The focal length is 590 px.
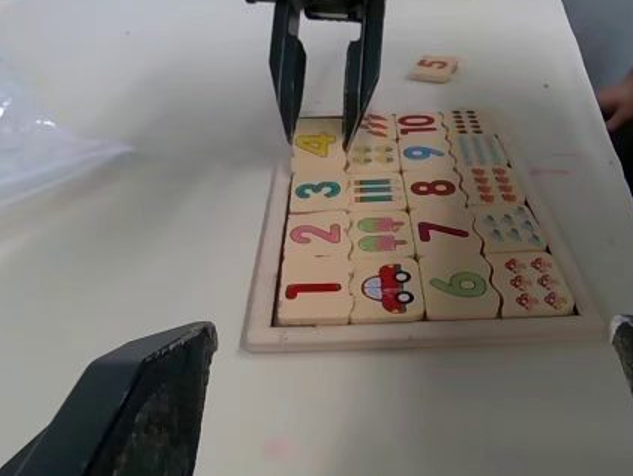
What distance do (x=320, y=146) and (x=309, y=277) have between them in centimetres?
11.5

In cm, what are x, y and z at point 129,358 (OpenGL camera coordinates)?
(-2.4, -1.5, -7.6)

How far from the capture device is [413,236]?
254 mm

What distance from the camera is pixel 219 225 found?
0.28m

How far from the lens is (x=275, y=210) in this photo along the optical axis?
0.915 feet

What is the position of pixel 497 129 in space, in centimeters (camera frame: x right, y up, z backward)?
(10.5, 6.3, -34.2)

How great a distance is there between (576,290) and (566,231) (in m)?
0.04

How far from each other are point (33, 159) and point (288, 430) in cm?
20.0

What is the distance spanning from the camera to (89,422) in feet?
0.21

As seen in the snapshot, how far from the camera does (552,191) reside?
29.0cm

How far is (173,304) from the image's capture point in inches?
9.17

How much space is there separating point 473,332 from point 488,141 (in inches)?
5.90

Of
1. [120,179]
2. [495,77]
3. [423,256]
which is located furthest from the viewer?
[495,77]

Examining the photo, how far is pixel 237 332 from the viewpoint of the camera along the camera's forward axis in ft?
0.72

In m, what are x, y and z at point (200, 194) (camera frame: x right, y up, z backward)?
(-0.058, 0.021, -0.302)

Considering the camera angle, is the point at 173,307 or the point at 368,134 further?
the point at 368,134

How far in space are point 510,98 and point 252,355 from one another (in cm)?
26.5

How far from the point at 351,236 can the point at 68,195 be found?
0.15 m

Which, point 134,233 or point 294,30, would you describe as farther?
point 294,30

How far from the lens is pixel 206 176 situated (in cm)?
31.6

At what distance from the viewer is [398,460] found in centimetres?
17.0

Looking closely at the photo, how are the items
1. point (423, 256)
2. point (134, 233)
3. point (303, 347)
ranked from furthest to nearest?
point (134, 233) → point (423, 256) → point (303, 347)

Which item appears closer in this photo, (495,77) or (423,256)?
(423,256)
